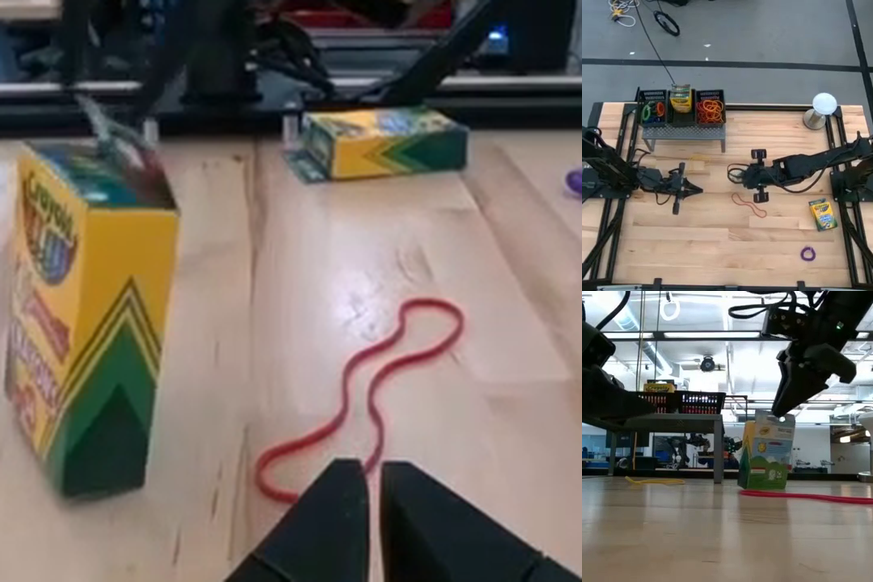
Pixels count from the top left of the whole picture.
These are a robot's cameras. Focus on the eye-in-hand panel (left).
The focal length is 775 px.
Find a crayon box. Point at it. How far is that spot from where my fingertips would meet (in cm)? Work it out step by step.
Where the fingertips would meet: pixel (375, 502), depth ≈ 11.0 cm
Crayon box: pixel (89, 311), depth ≈ 21.7 cm
Ahead = object depth - fingertip depth = 21.7 - 11.0 = 10.7 cm
Right of the fingertips ≈ -7.1 cm
Down from the fingertips ≈ -3.5 cm
Total distance = √(ahead² + right² + down²) = √(10.7² + (-7.1)² + (-3.5)²) = 13.3 cm
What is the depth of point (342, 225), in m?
0.45
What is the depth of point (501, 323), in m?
0.35
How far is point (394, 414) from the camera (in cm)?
29.5
